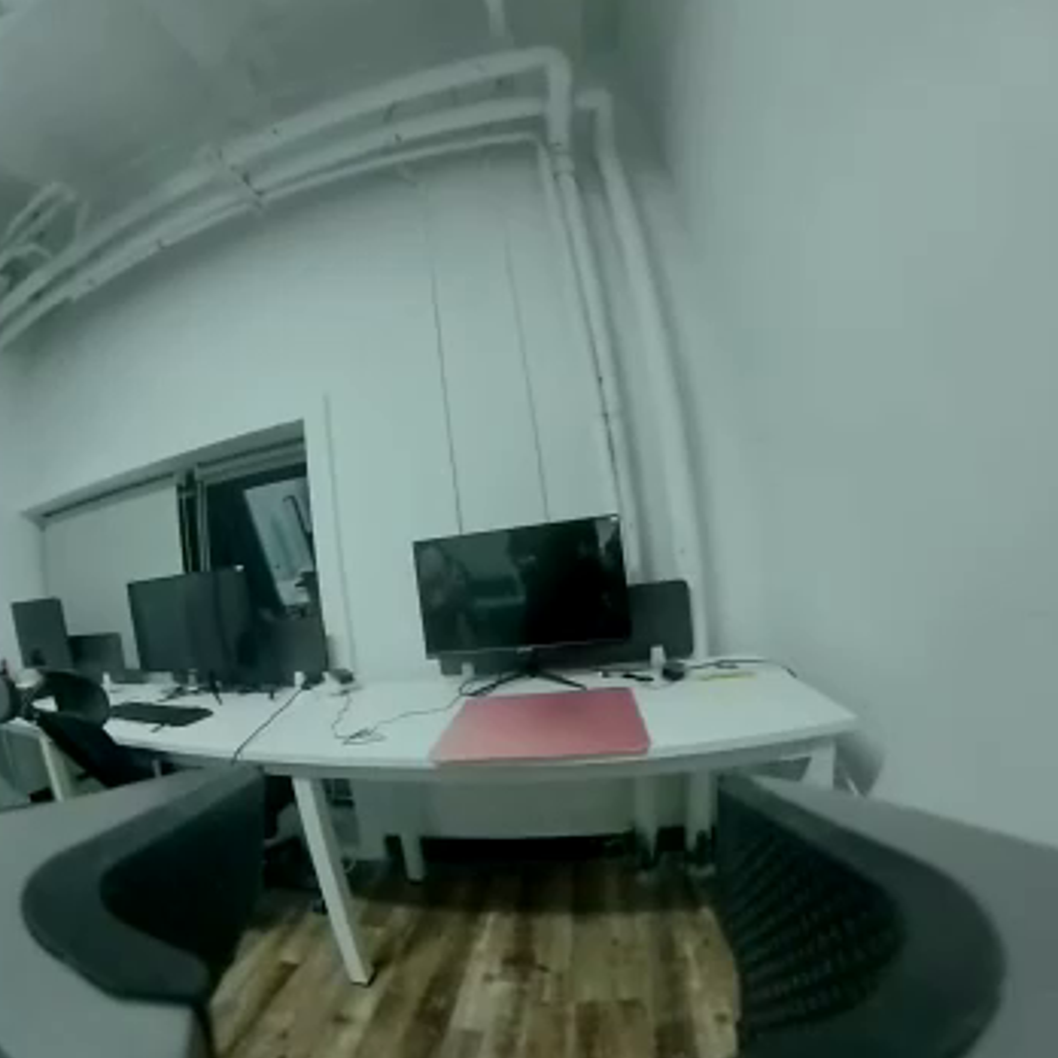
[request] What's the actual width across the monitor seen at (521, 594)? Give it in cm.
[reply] ~35.8 cm.
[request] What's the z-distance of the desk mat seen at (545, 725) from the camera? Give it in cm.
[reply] ~100.5 cm.
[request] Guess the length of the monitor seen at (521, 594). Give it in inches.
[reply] ~24.0 in.
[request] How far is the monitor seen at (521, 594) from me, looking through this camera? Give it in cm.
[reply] ~134.0 cm.
